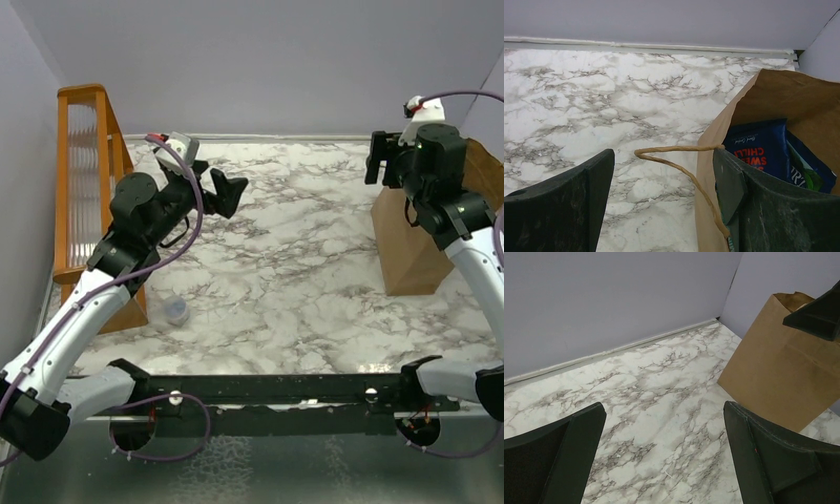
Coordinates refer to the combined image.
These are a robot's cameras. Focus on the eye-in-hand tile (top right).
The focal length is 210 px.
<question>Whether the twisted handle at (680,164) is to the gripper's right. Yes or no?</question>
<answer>yes</answer>
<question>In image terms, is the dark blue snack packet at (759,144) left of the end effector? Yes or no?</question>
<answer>no</answer>
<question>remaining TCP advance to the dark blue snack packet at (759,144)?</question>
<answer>~11.8 cm</answer>
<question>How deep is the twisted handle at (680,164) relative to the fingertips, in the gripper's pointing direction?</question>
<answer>~15.4 cm</answer>
